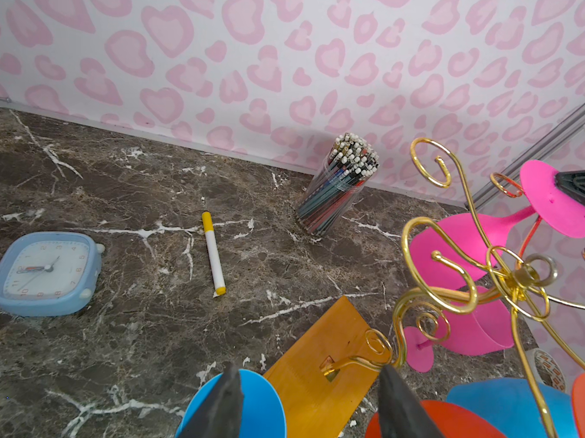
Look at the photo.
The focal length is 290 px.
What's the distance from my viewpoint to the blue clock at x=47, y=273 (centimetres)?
36.0 centimetres

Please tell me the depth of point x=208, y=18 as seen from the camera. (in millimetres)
462 millimetres

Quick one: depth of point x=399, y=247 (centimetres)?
66.1 centimetres

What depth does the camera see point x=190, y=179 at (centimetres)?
55.6 centimetres

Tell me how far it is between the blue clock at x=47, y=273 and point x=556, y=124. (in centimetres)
105.4 centimetres

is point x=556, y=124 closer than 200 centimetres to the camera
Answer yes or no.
yes

